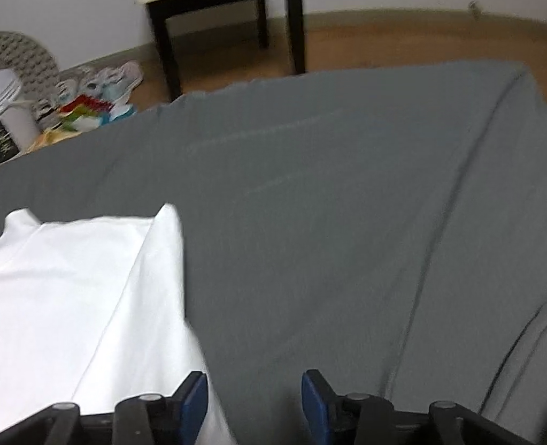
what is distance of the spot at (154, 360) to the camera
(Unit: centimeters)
19.5 cm
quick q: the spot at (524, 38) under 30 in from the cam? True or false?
False
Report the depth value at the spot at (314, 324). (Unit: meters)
0.218 m
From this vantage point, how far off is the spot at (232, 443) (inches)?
6.8 in
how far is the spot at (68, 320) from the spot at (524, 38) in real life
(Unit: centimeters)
209.0 cm
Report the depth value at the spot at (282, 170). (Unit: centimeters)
28.8 cm
